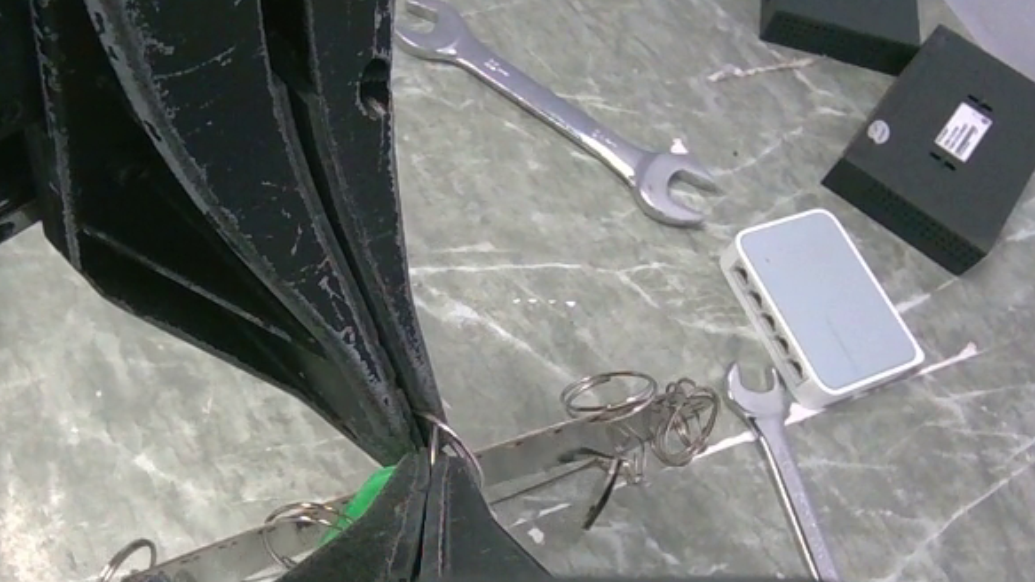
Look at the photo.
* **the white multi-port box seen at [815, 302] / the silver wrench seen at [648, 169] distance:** 4.8 inches.
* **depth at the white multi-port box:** 16.3 inches.
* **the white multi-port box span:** 4.1 inches.
